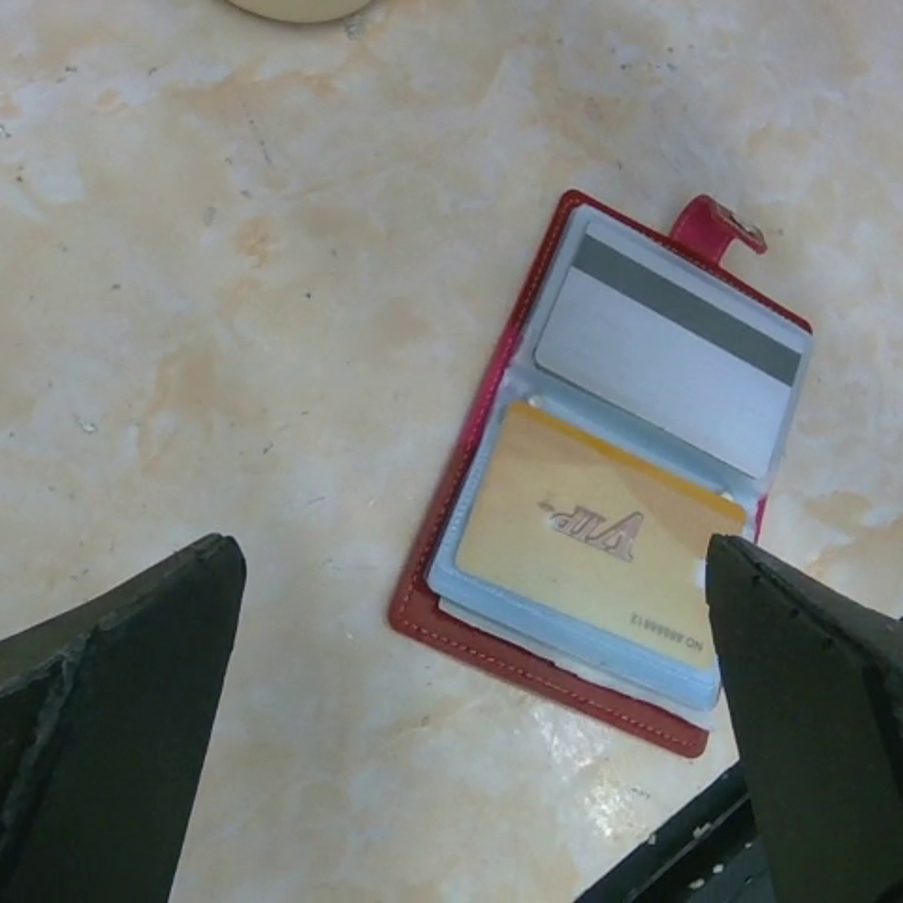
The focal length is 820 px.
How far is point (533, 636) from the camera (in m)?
0.227
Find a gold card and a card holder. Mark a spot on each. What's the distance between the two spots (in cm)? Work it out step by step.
Gold card: pixel (587, 535), depth ~ 23.8 cm
Card holder: pixel (599, 403), depth ~ 25.0 cm
Gap across the image ~ 3.9 cm
Depth gap = 25.0 - 23.8 = 1.2 cm
Distance = sqrt(gap across the image**2 + depth gap**2) = sqrt(3.9**2 + 1.2**2) = 4.1 cm
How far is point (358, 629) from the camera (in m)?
0.222
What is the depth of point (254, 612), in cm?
21.5
